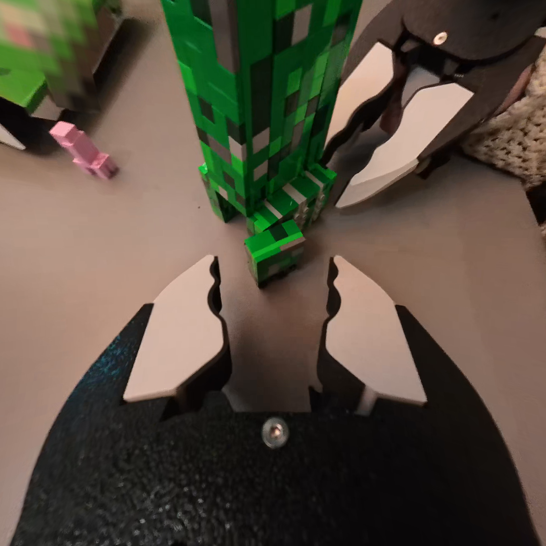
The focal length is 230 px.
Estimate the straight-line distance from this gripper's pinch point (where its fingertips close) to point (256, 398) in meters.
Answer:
0.090

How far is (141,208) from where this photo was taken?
0.638 feet

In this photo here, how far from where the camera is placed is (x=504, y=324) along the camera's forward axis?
0.550 feet

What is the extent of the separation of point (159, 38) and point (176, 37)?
0.317 metres

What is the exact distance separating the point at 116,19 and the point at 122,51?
0.086 ft

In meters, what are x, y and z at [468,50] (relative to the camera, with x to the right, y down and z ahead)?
(0.108, -0.123, 0.126)

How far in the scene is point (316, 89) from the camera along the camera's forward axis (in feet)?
0.335

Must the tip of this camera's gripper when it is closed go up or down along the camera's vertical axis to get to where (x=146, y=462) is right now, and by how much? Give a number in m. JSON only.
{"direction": "down", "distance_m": 0.046}

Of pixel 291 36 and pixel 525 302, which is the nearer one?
pixel 291 36

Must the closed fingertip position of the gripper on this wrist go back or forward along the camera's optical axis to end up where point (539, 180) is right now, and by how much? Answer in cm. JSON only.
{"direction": "forward", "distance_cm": 6.2}

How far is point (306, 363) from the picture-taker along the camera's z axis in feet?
0.507

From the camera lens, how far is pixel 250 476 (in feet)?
0.142

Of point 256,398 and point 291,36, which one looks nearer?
point 291,36

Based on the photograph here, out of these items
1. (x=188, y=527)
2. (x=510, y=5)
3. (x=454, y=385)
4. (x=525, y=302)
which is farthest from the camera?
(x=525, y=302)

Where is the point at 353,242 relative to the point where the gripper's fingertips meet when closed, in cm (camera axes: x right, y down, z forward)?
(6.6, -1.6, 4.5)

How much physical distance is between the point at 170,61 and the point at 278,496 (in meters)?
0.385

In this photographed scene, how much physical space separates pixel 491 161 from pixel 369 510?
0.968 feet

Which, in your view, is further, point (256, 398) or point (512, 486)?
point (256, 398)

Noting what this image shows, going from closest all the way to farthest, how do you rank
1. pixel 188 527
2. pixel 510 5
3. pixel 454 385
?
1. pixel 188 527
2. pixel 454 385
3. pixel 510 5

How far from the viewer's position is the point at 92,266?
17.5cm

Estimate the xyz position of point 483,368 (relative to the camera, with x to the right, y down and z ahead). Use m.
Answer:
(0.143, 0.065, 0.156)

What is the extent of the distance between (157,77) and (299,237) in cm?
27.4

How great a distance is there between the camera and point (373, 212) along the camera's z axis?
200 mm

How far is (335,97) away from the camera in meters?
0.117

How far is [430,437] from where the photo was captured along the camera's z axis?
52mm

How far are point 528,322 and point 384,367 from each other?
0.185 meters

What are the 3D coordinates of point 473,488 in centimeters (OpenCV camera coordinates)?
(3.9, 4.2, 4.5)
